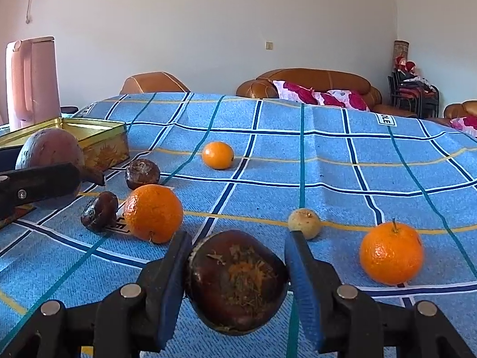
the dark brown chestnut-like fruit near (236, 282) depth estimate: 9.3 cm
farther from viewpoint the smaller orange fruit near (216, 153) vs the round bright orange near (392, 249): the smaller orange fruit
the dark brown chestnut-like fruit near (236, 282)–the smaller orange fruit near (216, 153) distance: 26.1 cm
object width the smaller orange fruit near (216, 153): 4.0 cm
